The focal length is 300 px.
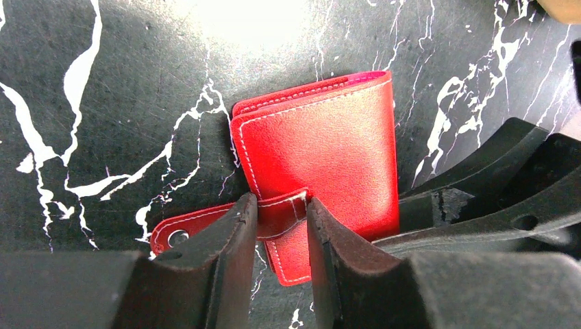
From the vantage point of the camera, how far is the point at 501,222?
0.131 metres

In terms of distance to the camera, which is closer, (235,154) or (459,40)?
(235,154)

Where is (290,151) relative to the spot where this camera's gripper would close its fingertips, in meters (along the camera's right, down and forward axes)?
(0.005, -0.025, -0.018)

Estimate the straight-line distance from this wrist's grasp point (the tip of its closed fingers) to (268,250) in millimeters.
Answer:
28

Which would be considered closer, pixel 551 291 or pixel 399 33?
pixel 551 291

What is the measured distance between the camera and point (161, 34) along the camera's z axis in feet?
0.356

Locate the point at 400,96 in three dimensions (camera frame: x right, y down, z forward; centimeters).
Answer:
(6.6, -4.0, 16.9)

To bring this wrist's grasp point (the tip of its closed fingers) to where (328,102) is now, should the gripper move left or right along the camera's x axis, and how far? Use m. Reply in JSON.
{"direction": "right", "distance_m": 0.021}

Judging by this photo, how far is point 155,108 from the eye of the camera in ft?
0.383

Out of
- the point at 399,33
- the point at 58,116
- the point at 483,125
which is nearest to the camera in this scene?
the point at 58,116

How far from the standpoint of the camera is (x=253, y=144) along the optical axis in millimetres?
126

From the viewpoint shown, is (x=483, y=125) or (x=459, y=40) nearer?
(x=459, y=40)

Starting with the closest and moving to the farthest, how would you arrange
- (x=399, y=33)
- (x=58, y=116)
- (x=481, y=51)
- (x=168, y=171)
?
(x=58, y=116), (x=168, y=171), (x=399, y=33), (x=481, y=51)

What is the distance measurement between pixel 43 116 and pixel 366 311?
11.9 cm

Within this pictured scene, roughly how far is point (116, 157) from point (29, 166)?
28mm

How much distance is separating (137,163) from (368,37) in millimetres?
122

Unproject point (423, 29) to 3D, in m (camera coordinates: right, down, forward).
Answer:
(0.074, -0.074, 0.158)

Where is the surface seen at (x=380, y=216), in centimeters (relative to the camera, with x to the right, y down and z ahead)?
(5.1, 2.6, 15.7)

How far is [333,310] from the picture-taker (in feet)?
0.218

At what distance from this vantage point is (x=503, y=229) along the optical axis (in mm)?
128

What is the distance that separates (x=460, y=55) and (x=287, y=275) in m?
0.166

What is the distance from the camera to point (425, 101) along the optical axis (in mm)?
178

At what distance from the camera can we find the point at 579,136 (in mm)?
284

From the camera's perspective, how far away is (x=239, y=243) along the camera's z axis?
0.309ft

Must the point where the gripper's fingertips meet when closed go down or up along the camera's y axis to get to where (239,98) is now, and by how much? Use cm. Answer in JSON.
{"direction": "up", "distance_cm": 4.8}

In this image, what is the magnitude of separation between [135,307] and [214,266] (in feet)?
0.101

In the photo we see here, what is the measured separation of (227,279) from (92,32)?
0.094 m
